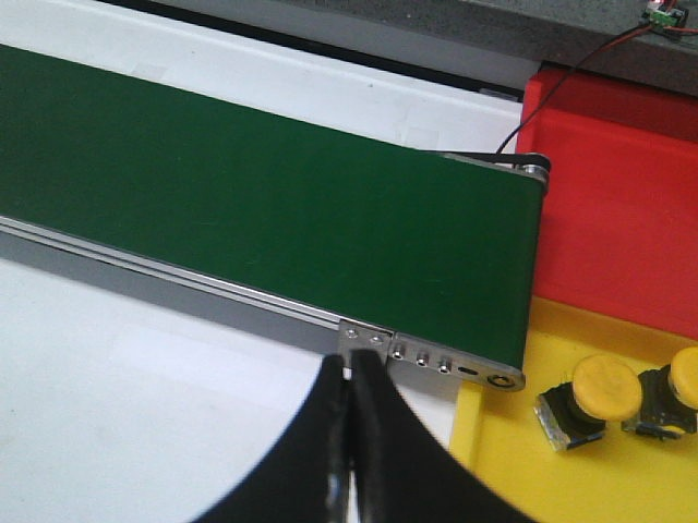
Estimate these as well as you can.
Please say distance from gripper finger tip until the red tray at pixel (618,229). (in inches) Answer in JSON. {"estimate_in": 16.1}
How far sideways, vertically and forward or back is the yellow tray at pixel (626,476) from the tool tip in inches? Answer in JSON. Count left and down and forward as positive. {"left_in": -6.9, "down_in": 7.4, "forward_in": 7.0}
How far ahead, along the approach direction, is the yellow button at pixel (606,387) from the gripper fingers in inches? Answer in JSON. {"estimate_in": 6.3}
